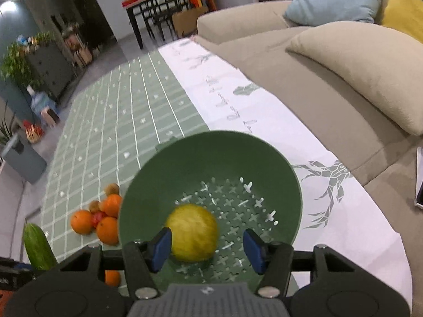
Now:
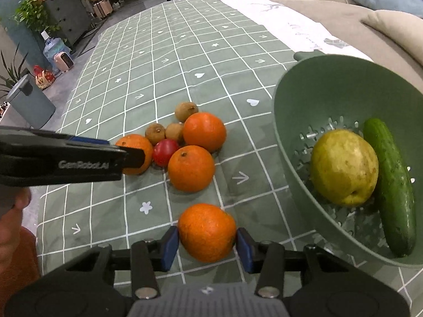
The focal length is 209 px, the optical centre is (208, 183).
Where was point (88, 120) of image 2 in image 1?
[62, 193]
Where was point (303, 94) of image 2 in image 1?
[163, 175]
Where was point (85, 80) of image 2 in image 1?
[59, 156]
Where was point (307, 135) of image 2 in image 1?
[182, 199]
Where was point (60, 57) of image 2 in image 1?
[46, 112]
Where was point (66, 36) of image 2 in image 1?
[50, 90]
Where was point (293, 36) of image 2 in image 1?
[206, 95]
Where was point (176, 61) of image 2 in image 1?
[115, 141]
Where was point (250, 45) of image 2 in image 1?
[168, 116]
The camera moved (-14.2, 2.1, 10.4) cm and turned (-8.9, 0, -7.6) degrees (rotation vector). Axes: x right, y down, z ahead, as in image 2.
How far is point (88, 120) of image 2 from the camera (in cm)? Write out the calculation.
Same point in image 1: (62, 193)
Lens distortion: too large to triangulate
Estimated depth ≈ 30.1 cm
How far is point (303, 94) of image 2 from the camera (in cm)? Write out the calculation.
Same point in image 1: (163, 175)
Lens distortion: too large to triangulate
Estimated depth ≈ 16.5 cm
